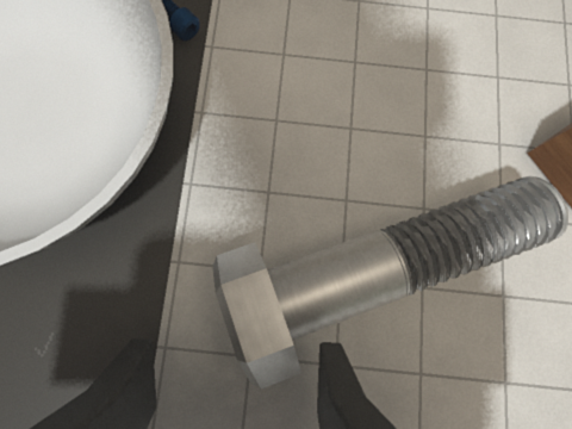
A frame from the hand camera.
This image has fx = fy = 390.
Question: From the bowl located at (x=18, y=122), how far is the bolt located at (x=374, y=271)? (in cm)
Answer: 11.9

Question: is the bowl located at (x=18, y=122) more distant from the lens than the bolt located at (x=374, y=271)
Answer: yep

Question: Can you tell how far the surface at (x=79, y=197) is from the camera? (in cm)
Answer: 11.4

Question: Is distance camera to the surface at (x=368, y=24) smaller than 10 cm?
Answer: nope

